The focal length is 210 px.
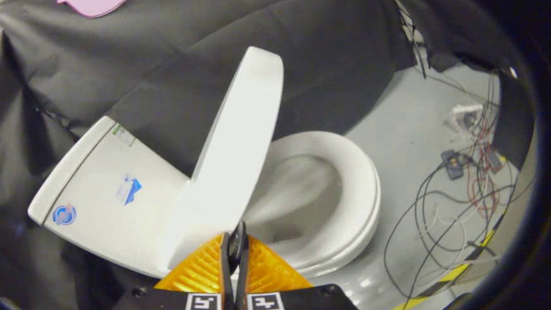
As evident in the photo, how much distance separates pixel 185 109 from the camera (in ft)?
2.06

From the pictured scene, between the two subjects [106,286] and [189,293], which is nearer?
[189,293]

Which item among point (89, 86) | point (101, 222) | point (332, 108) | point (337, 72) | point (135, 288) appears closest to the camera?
point (135, 288)

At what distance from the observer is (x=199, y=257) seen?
0.313 feet

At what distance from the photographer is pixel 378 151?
0.79 meters

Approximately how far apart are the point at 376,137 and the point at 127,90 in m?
0.97

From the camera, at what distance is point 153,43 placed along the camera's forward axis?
0.46 meters

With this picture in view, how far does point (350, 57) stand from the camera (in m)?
0.70

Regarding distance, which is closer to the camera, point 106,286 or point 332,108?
point 106,286

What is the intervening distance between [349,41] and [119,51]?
0.80m

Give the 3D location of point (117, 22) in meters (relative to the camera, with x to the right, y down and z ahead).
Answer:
(-0.445, -0.477, 0.368)

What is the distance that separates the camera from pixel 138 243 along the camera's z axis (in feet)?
1.06

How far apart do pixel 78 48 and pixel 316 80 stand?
85.2 cm

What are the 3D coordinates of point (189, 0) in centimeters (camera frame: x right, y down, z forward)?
(-22.0, -52.8, 41.5)

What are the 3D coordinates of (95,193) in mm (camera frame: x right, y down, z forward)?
(-340, 87, 287)

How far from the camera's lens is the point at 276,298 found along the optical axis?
6.3 centimetres

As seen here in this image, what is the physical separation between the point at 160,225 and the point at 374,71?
99.8cm

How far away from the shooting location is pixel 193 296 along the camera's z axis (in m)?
0.06

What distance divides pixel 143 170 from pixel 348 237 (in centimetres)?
45.5

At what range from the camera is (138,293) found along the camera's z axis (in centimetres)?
5.3

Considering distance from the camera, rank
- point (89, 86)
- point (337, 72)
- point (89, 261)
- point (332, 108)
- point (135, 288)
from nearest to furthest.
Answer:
1. point (135, 288)
2. point (89, 261)
3. point (89, 86)
4. point (337, 72)
5. point (332, 108)

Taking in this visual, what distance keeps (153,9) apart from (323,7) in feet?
1.83
